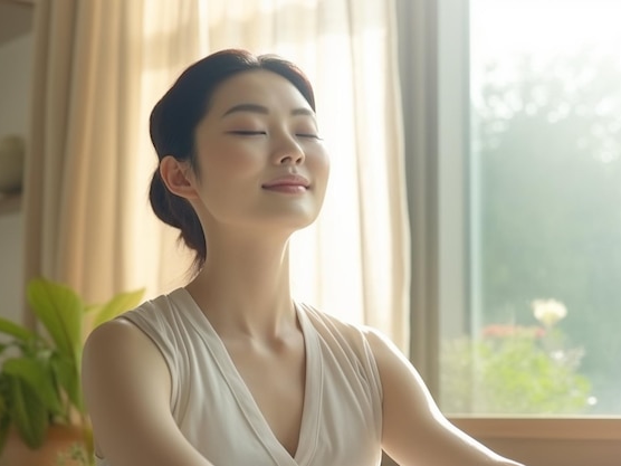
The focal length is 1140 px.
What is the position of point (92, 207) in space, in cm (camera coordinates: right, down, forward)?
(-53, -6, 277)

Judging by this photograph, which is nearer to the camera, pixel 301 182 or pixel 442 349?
pixel 301 182

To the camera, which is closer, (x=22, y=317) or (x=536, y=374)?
(x=536, y=374)

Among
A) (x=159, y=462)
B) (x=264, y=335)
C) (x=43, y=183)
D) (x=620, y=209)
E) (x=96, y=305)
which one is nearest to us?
(x=159, y=462)

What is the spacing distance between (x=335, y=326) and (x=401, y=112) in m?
0.91

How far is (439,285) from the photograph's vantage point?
2.40 meters

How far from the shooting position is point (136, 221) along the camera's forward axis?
272 centimetres

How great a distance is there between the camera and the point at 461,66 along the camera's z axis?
8.01 feet

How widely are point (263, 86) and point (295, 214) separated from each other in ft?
0.57

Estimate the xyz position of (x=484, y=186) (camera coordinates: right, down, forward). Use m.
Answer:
(0.37, -0.10, 2.41)

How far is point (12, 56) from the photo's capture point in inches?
149

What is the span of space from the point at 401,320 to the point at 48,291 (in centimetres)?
81

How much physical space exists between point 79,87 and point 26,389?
75 centimetres

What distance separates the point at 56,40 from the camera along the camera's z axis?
9.59 feet

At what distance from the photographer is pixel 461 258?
242cm

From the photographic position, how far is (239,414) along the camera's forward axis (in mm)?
1347

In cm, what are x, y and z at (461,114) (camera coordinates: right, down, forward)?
(32, -25, 243)

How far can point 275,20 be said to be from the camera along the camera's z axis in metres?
2.38

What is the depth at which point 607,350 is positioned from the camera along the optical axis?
86.0 inches

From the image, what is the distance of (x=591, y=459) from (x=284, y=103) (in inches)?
33.9

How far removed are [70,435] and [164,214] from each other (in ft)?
4.05

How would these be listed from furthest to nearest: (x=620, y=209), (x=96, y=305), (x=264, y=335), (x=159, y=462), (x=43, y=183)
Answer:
(x=43, y=183) > (x=96, y=305) > (x=620, y=209) > (x=264, y=335) > (x=159, y=462)

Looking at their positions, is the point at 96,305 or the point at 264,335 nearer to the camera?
the point at 264,335
